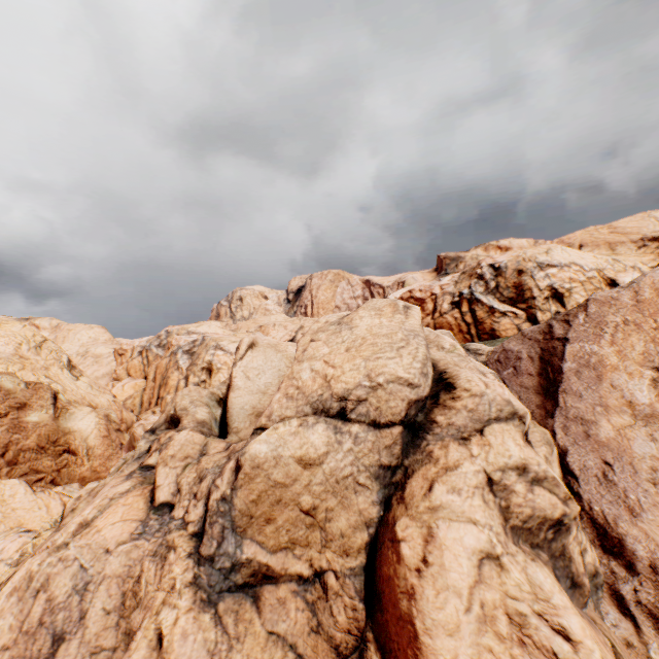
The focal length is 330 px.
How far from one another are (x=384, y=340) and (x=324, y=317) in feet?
6.19

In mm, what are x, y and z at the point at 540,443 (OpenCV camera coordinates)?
(3408, 1841, 5332)

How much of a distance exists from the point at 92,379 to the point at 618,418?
47.6m

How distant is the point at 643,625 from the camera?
4.16m

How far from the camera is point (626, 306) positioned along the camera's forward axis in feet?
18.7

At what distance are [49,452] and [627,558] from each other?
1375 inches

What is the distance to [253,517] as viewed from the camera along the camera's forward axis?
4.79 m

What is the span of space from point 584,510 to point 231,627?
203 inches

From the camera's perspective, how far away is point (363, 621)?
3.97 meters

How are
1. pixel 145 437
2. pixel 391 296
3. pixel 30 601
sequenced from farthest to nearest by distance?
pixel 391 296 → pixel 145 437 → pixel 30 601

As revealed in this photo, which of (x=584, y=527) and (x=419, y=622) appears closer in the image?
(x=419, y=622)

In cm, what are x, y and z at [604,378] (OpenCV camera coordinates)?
(457, 81, 547)

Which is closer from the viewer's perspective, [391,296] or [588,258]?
[588,258]

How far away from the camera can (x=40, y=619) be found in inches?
177

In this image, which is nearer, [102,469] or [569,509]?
[569,509]

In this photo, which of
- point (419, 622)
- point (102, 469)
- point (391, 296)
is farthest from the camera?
point (391, 296)

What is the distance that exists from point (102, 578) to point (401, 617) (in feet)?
14.4

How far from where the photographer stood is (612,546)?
14.8 ft

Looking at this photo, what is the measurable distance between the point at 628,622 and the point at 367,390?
4.41 m

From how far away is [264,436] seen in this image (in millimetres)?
4848

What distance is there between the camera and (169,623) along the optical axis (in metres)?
3.99

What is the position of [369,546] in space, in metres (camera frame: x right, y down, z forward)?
(0.51, 2.81, 4.28)

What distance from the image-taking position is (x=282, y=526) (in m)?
4.69
